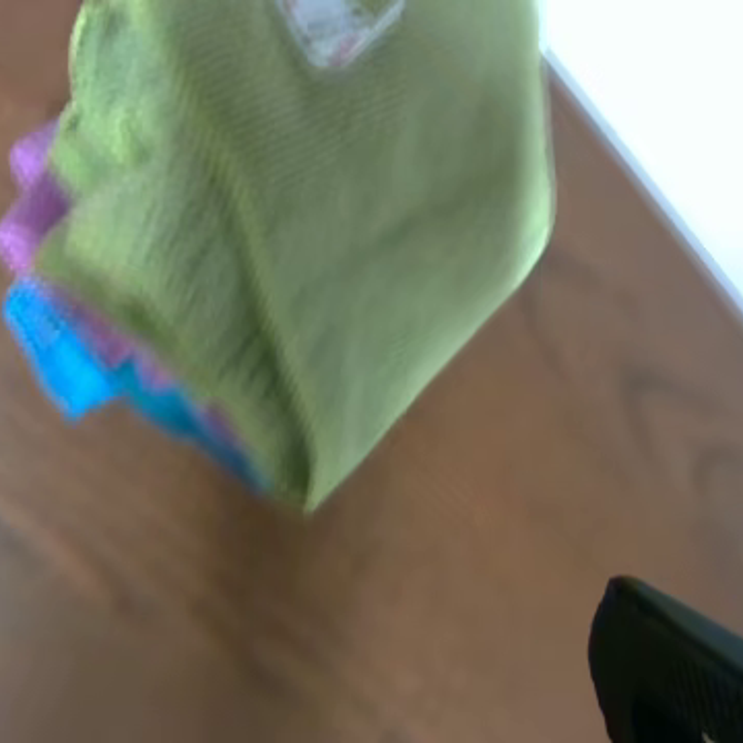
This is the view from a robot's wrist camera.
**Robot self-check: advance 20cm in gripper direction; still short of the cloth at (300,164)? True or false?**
false

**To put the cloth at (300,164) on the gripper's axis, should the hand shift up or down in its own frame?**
up

